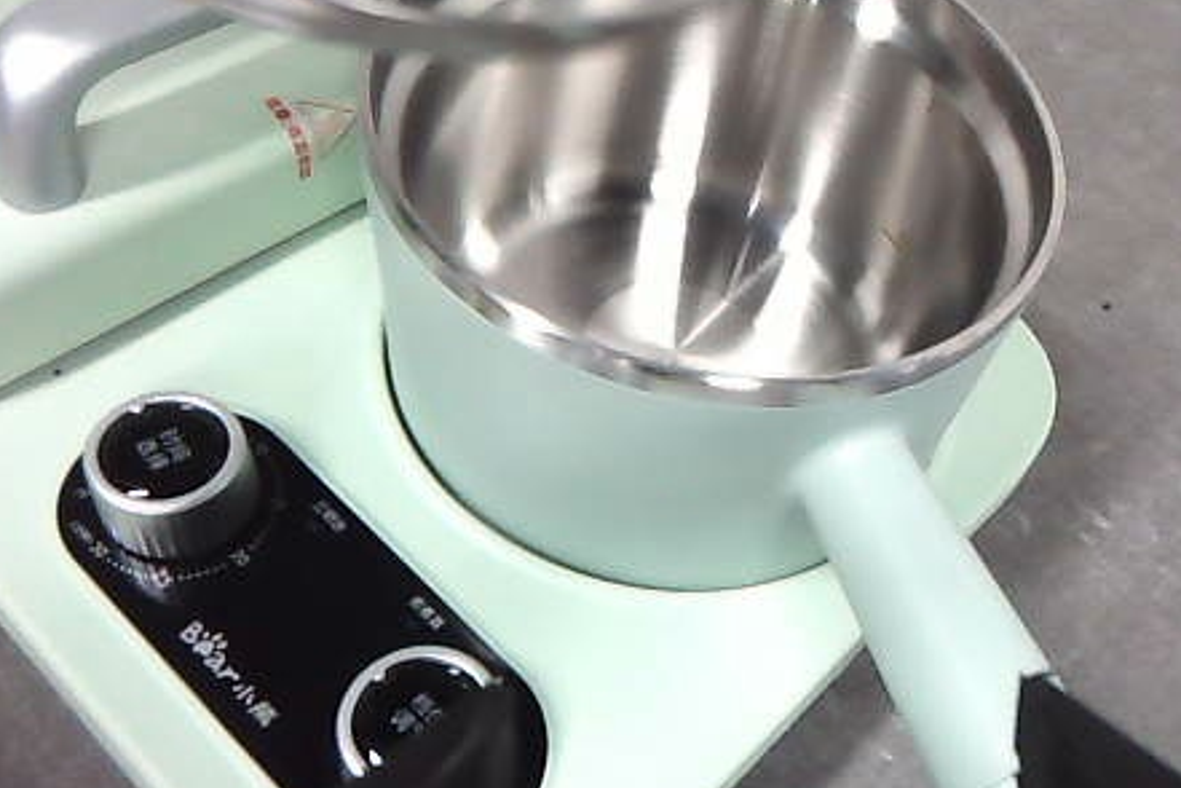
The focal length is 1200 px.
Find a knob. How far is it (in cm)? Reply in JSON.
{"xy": [167, 462], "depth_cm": 26.4}
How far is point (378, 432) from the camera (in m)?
0.303
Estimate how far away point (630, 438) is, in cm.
24.1
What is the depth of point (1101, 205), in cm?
49.3
